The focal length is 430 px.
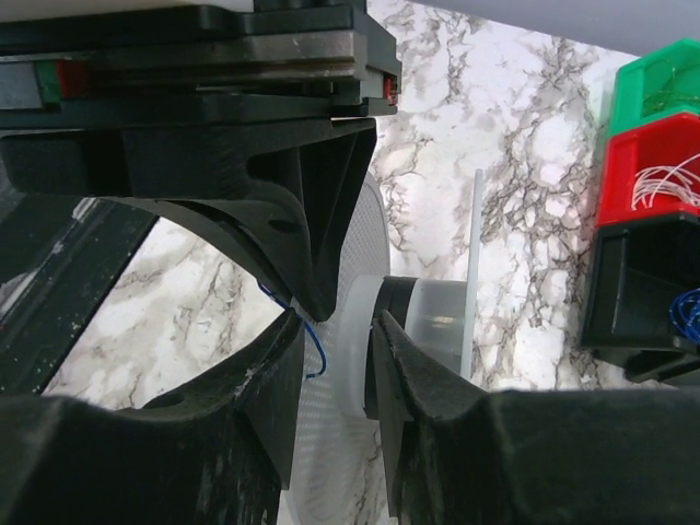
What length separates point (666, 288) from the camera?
389 millimetres

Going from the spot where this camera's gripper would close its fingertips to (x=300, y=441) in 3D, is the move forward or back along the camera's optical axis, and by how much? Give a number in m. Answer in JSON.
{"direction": "forward", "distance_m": 0.024}

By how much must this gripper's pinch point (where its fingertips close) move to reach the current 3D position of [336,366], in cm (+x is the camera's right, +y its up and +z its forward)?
(-0.2, -3.0, 5.9)

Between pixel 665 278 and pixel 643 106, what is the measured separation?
213 mm

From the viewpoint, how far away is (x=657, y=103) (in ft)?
1.576

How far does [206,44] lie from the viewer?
66 mm

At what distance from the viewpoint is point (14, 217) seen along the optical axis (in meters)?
0.392

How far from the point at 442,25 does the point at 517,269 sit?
1.216 feet

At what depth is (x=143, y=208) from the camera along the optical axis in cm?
10.7

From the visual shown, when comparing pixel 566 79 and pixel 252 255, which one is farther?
pixel 566 79

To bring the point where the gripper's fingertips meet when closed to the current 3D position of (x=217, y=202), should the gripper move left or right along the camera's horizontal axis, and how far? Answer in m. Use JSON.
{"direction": "left", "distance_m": 0.025}

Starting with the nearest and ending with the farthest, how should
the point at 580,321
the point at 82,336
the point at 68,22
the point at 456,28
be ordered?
the point at 68,22
the point at 82,336
the point at 580,321
the point at 456,28

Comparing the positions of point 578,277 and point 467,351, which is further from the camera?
point 578,277

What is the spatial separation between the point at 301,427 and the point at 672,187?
0.452 metres

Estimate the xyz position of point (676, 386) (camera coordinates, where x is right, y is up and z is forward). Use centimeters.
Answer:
(25.4, -9.5, 33.3)

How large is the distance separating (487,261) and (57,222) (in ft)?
1.307

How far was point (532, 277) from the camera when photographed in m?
0.390

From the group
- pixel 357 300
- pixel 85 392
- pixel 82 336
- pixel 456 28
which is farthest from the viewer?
pixel 456 28

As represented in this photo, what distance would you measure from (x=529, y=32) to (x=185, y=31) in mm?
637

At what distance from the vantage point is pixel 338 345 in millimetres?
209

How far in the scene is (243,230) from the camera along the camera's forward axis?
4.71 inches

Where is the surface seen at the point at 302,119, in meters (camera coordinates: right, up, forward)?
(-0.011, 0.031, 0.091)

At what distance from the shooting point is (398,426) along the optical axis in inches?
2.87

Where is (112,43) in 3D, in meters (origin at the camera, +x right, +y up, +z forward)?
(-0.039, 0.036, 0.068)

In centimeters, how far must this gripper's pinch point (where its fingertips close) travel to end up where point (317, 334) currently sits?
3.5
